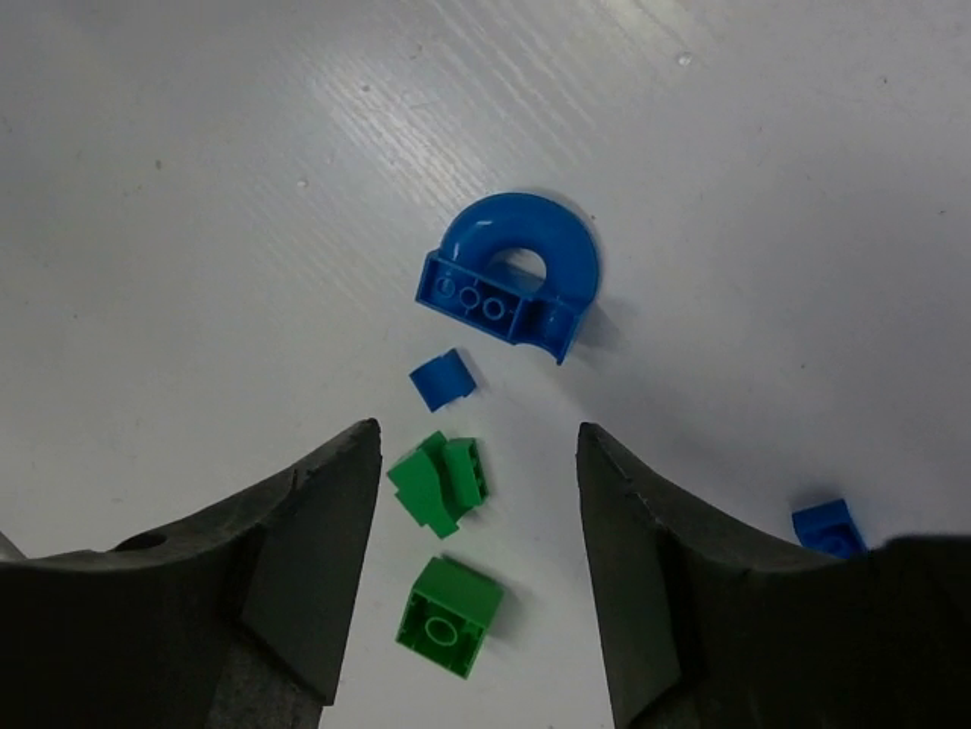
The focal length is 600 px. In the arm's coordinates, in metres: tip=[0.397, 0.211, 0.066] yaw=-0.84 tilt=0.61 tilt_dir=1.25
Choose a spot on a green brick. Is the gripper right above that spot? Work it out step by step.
Green brick: at (452, 603)
Where the gripper would land: (535, 365)
Error right in the image ≈ -0.023 m
Error up in the image ≈ -0.089 m
Image right, in the arm's axes = (cos(yaw), sin(yaw)) = (cos(-0.84), sin(-0.84)) = (0.667, -0.745)
Image up, in the arm's axes = (-sin(yaw), cos(yaw)) = (0.745, 0.667)
Move = error right × image right + error up × image up = -0.023 × (0.667, -0.745) + (-0.089) × (0.745, 0.667) = (-0.082, -0.042) m
New position = tip + move = (0.397, 0.211) + (-0.082, -0.042) = (0.315, 0.169) m
Length of the move = √((-0.082)² + (-0.042)²) = 0.092 m
Lined up (within 0.02 m)? 0.092 ≥ 0.02, so no
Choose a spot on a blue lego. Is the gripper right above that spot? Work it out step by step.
Blue lego: at (471, 284)
Where the gripper would land: (535, 365)
Error right in the image ≈ -0.015 m
Error up in the image ≈ 0.030 m
Image right, in the arm's axes = (cos(yaw), sin(yaw)) = (cos(-0.84), sin(-0.84)) = (0.667, -0.745)
Image up, in the arm's axes = (-sin(yaw), cos(yaw)) = (0.745, 0.667)
Move = error right × image right + error up × image up = -0.015 × (0.667, -0.745) + 0.030 × (0.745, 0.667) = (0.012, 0.031) m
New position = tip + move = (0.397, 0.211) + (0.012, 0.031) = (0.409, 0.242) m
Length of the move = √(0.012² + 0.031²) = 0.033 m
Lined up (within 0.02 m)? 0.033 ≥ 0.02, so no
